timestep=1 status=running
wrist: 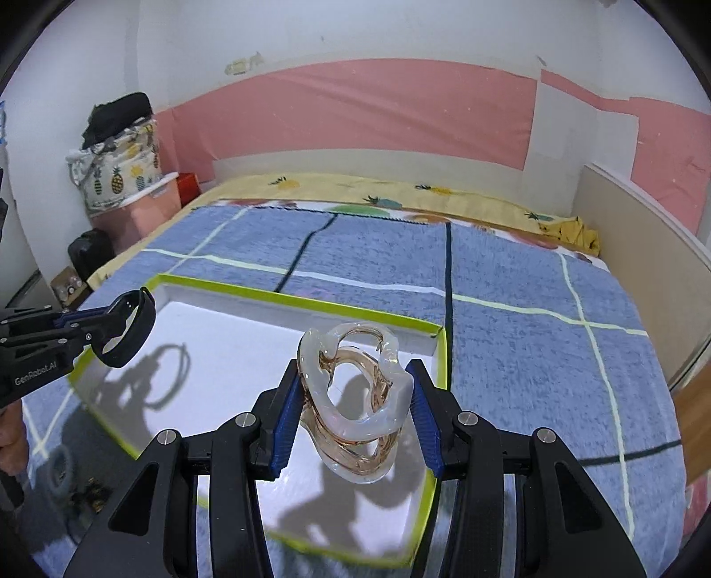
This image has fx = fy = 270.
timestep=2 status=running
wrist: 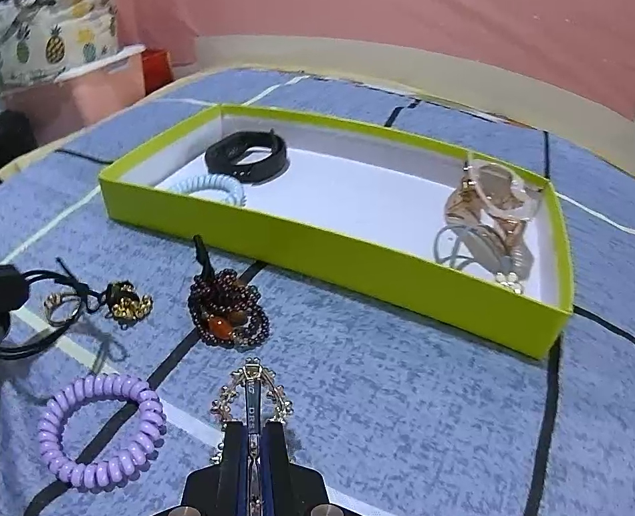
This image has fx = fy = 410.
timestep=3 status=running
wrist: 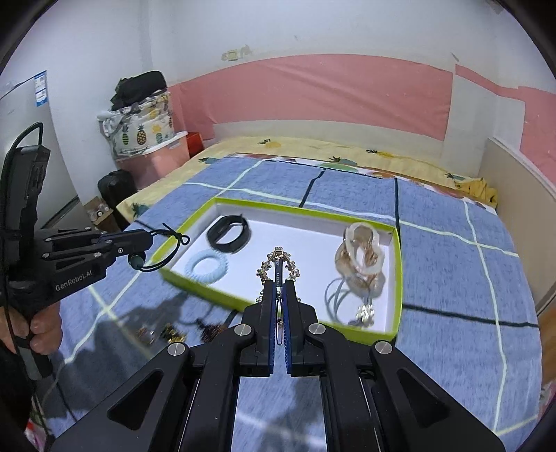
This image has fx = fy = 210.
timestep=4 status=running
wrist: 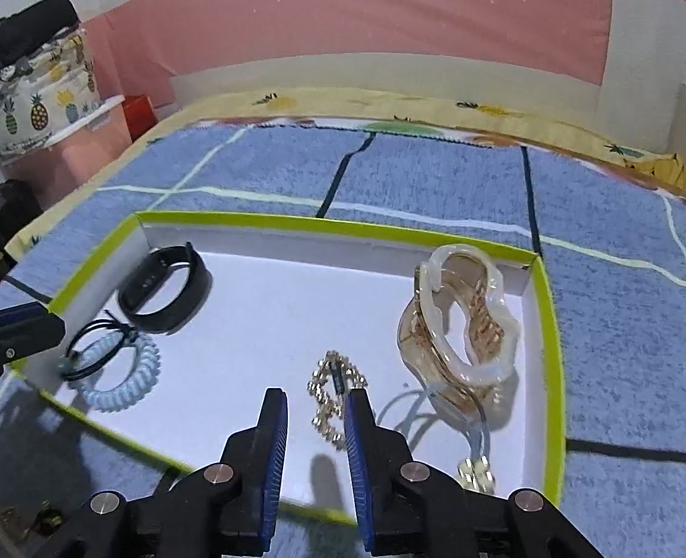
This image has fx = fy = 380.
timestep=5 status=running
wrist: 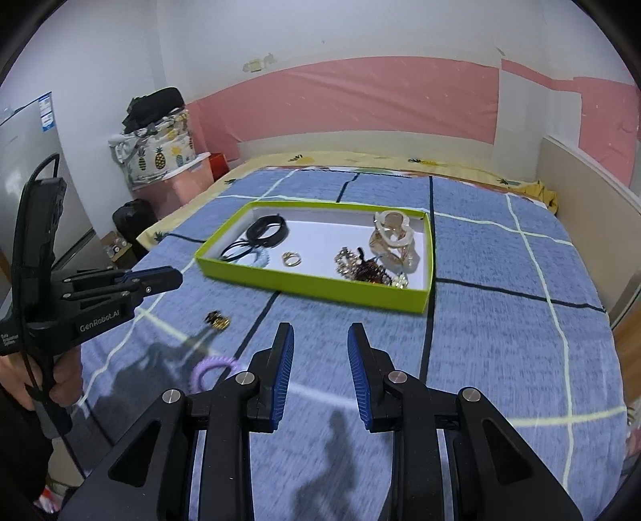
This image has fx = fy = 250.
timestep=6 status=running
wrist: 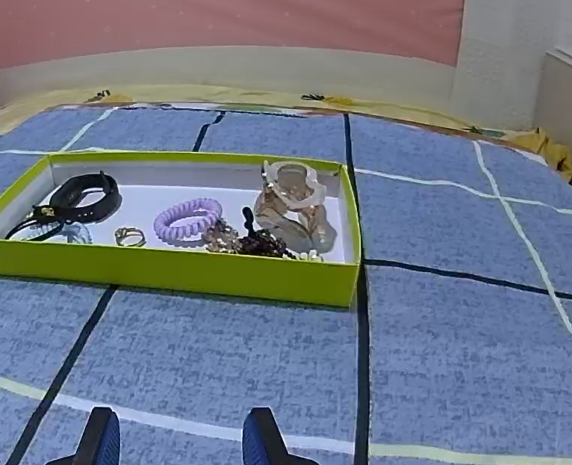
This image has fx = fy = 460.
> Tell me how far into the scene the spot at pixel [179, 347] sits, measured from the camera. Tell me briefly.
Close to 24.8 centimeters.
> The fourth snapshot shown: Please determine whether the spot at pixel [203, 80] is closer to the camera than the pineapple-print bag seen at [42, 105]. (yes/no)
no
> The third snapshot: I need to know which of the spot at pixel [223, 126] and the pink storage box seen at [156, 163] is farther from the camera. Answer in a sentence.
My answer is the spot at pixel [223, 126].
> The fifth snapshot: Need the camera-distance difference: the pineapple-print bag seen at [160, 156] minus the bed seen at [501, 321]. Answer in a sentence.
My estimate is 88.7 centimeters.
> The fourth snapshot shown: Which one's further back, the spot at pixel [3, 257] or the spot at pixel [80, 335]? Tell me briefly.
The spot at pixel [3, 257].
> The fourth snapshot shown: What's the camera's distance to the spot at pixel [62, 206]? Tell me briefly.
Close to 91.1 centimeters.
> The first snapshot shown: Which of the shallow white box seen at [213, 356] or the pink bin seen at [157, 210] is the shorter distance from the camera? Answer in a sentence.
The shallow white box is nearer the lens.
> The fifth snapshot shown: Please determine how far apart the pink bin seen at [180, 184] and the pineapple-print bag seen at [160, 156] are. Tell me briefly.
About 22.2 centimeters.
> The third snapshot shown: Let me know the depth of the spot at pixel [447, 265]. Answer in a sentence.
That's 22.8 centimeters.
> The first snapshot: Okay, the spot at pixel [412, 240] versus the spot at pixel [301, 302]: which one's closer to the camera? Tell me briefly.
the spot at pixel [301, 302]
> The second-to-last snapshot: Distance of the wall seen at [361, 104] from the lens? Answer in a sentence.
Its depth is about 116.9 centimeters.
